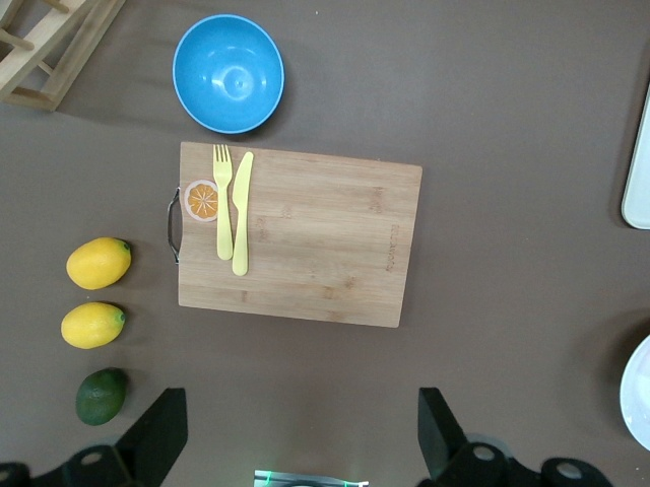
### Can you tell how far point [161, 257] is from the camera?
56.9 cm.

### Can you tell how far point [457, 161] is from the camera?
54.1 cm.

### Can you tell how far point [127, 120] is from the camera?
52.8 cm.

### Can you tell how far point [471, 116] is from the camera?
52.7 cm.

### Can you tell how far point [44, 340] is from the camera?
59.9 cm.

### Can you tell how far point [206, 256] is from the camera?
55.8 cm.

